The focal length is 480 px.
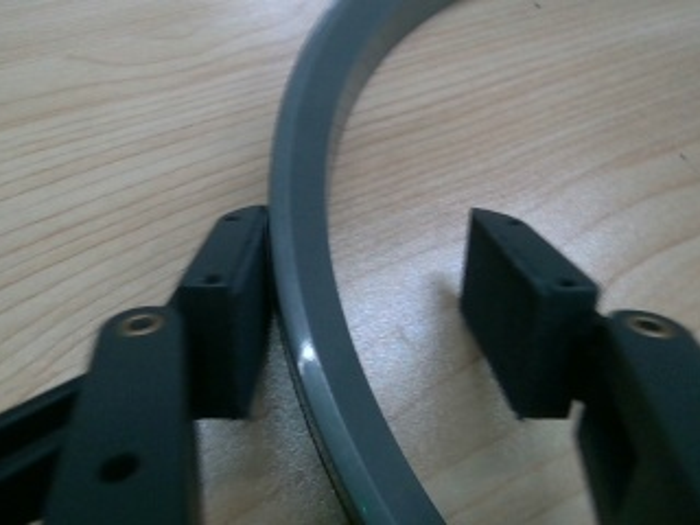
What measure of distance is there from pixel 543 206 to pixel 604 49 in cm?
6.9

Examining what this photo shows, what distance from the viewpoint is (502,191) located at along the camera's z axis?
0.412 ft

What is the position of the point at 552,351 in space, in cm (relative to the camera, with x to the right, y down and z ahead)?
(3.1, 1.4, 7.4)

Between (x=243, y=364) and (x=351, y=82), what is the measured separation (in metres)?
0.075

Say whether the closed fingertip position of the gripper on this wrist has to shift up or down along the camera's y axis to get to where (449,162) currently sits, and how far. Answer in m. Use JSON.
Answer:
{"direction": "up", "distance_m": 0.022}

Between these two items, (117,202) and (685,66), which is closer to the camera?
(117,202)

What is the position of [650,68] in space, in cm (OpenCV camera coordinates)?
(9.5, -6.1, 15.0)

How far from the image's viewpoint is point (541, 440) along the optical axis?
9.8cm

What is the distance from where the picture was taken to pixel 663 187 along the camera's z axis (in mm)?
129

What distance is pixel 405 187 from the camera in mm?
125

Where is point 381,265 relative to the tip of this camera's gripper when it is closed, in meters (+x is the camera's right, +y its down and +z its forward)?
(0.005, 0.005, 0.007)

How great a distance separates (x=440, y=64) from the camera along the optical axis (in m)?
0.146

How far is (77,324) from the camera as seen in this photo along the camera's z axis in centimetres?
10.4

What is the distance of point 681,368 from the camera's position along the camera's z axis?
62mm

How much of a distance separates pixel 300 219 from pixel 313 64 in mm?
40

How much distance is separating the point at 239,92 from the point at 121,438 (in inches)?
4.34

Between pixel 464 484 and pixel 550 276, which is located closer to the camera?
pixel 550 276

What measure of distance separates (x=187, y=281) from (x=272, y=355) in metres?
0.029

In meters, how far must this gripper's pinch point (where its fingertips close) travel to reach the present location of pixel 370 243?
0.009

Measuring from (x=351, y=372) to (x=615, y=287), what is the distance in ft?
0.246

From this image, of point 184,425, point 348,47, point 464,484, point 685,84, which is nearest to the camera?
point 184,425

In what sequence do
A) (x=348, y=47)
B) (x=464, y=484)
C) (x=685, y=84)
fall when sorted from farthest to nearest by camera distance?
(x=685, y=84) > (x=348, y=47) > (x=464, y=484)

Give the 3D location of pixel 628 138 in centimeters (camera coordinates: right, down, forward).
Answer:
(8.0, -3.5, 13.6)

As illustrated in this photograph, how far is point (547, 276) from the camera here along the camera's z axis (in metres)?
0.074

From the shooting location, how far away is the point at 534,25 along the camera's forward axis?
0.157 metres

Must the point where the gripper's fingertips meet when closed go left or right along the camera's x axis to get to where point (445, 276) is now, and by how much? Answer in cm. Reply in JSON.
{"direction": "right", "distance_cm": 2.0}

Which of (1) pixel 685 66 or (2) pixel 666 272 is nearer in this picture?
(2) pixel 666 272
